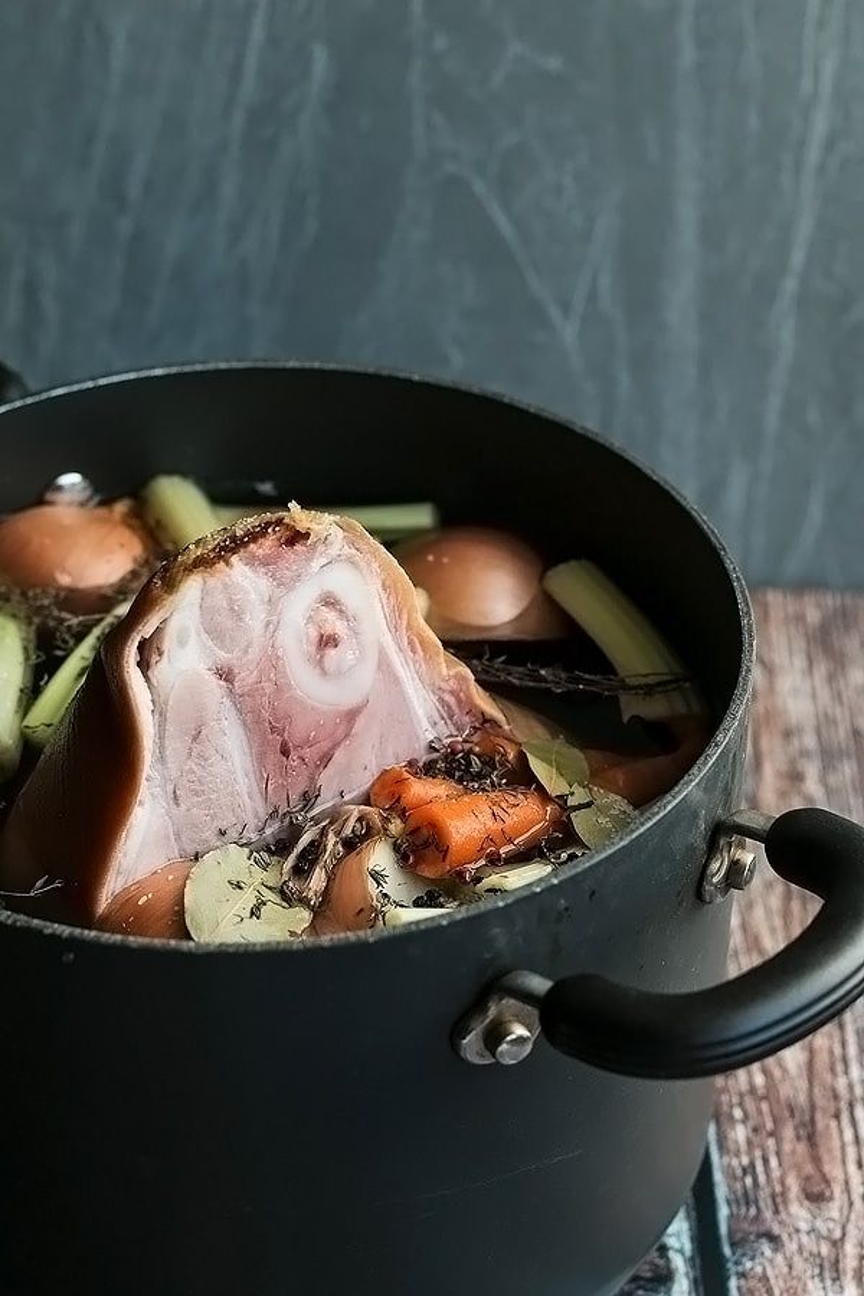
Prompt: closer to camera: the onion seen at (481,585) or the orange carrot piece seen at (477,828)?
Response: The orange carrot piece.

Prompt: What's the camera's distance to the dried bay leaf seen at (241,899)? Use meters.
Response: About 0.673 m.

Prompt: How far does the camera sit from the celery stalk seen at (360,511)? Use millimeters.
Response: About 861 mm.

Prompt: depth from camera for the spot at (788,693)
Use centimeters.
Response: About 103.9 cm.

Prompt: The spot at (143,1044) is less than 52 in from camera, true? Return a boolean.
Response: True

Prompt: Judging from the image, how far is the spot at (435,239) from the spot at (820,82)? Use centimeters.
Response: About 17.3 cm.

